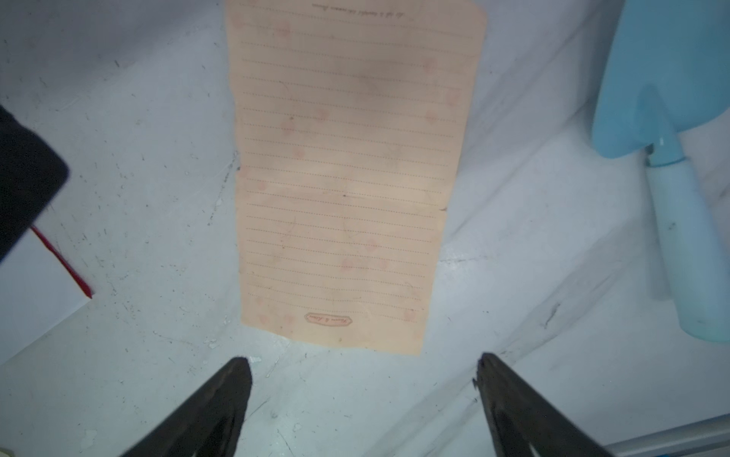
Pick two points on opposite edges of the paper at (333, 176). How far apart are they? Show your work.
Actual span ≈ 14.3 cm
Opposite edges: (236, 176), (454, 176)
Span in the image = 454 − 236 = 218 px
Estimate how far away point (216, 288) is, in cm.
19.5
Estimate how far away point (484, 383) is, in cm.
9.2
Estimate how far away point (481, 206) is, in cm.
16.7
